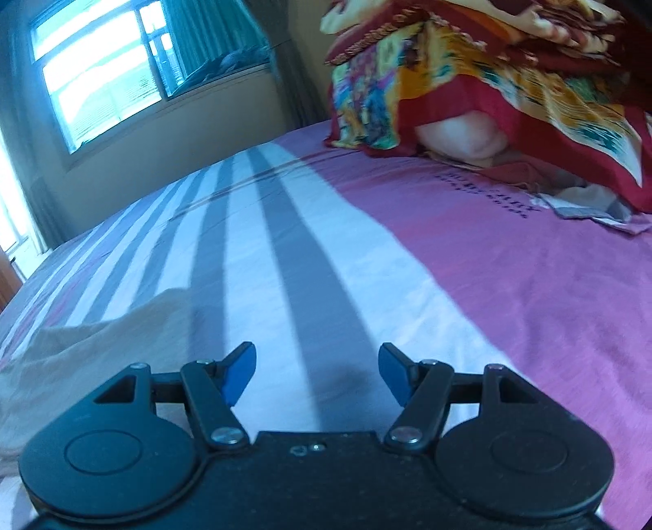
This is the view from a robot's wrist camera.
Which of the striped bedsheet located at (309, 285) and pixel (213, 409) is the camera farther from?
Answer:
striped bedsheet located at (309, 285)
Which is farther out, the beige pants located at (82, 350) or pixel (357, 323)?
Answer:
beige pants located at (82, 350)
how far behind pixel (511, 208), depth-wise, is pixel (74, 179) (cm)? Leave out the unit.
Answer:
126.8
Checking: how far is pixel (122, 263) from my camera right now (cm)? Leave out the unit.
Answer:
50.2
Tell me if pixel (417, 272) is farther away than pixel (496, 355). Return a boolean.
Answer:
true
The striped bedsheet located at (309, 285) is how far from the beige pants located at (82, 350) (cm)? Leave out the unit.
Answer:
27.0
